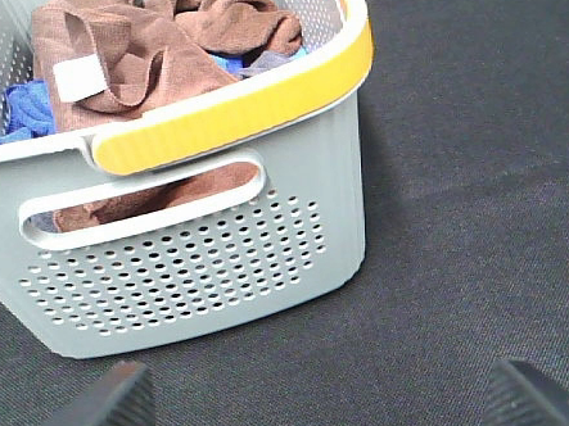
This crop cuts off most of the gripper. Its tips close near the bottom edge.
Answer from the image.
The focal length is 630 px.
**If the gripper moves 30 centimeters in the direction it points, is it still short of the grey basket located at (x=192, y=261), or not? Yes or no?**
no

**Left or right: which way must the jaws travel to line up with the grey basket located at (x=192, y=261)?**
left

